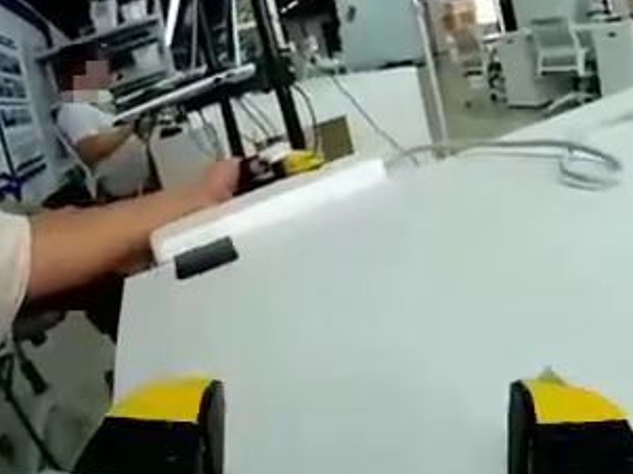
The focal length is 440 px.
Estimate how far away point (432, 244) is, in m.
0.267
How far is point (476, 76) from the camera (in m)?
4.882
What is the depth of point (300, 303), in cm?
23.3
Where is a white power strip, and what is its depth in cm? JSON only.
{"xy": [351, 177], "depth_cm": 40.3}
